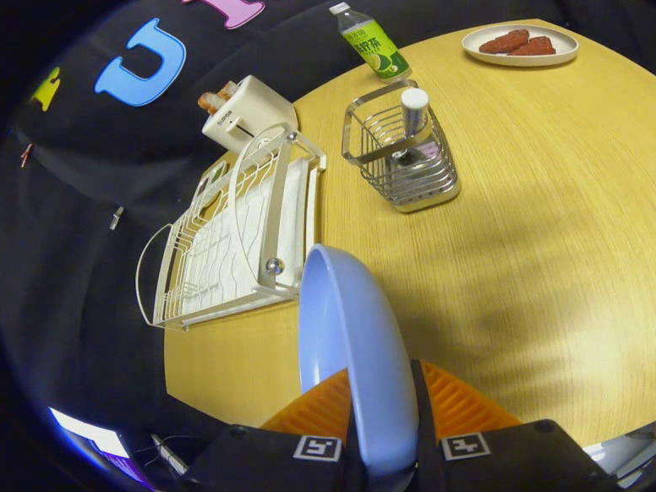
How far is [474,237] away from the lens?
8.24 inches

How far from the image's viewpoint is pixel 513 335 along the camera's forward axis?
15.8 cm

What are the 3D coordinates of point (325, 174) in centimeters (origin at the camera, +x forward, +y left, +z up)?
(38.3, 0.8, 11.6)

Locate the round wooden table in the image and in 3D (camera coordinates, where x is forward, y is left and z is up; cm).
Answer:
(604,218), at (13.1, -20.6, 2.8)

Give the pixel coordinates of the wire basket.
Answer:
[406, 159]

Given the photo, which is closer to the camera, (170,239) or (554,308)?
(554,308)

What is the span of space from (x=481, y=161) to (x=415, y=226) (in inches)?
4.04

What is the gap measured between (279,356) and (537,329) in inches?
10.49

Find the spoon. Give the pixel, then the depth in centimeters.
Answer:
(412, 121), 14.8 centimeters

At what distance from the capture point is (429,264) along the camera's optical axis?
22.7 centimetres

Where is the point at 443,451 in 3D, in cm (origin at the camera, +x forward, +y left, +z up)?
(5.3, -2.8, -6.8)

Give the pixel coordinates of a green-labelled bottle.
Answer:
[372,42]

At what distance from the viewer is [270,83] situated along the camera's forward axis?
617 millimetres

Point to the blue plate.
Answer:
(351,345)

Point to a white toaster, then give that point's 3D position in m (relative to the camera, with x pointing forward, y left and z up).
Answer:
[248,112], at (0.413, 0.151, 0.257)

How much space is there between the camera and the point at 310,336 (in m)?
0.224

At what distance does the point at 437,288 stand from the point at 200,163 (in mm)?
948

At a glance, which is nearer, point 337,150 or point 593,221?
point 593,221

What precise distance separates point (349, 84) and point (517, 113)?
39.1 centimetres

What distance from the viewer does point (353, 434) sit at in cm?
7.3

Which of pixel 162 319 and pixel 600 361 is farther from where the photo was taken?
pixel 162 319

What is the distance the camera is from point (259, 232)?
1.341ft

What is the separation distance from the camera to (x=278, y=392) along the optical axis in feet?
0.910
